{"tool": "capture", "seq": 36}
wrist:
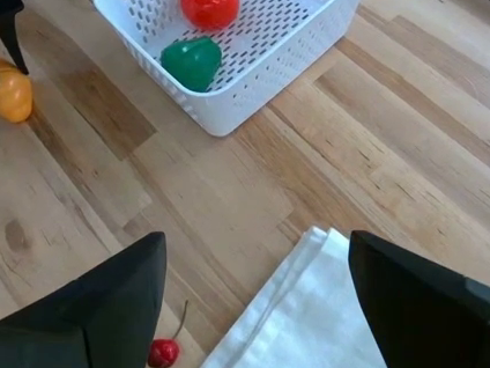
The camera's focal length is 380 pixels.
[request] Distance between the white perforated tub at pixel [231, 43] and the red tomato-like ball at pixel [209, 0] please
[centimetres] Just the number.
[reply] 4.6
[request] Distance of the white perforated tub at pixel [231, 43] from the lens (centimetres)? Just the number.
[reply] 36.3
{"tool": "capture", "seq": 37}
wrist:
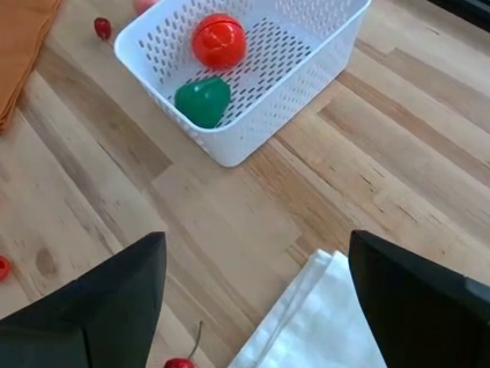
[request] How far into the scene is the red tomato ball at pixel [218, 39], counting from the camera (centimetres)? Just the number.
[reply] 36.4
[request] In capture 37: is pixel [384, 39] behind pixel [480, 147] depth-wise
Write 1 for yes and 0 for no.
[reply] 1
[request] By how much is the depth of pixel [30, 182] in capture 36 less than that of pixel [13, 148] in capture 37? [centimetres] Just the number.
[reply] 7.2
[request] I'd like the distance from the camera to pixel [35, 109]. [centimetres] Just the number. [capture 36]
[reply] 35.6
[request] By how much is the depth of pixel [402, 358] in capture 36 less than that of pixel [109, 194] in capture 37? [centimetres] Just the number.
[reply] 28.4
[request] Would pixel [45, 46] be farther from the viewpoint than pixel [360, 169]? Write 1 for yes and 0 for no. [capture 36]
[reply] 1
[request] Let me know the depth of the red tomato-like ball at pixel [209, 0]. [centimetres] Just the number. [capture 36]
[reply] 33.1
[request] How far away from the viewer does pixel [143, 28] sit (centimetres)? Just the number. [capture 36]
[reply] 34.5
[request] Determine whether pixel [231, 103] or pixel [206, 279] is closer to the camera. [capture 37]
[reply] pixel [206, 279]
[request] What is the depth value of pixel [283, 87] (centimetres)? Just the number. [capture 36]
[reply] 34.1
